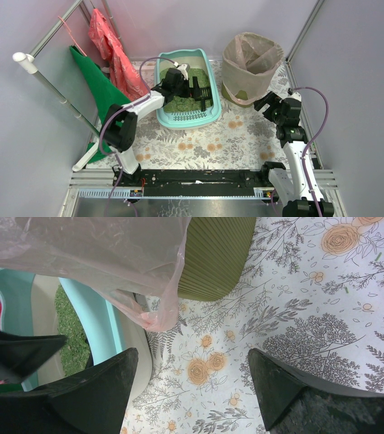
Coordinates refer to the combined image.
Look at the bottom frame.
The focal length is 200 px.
Input: how far do I still have to push forward to be even with the beige bag at 90,249
[cm] Tell me briefly.
Output: 2.3 cm from the fingertips.
Input: Is the beige bag at 90,249 right of the gripper or left of it? Tell me briefly.
Output: Left for the beige bag at 90,249.
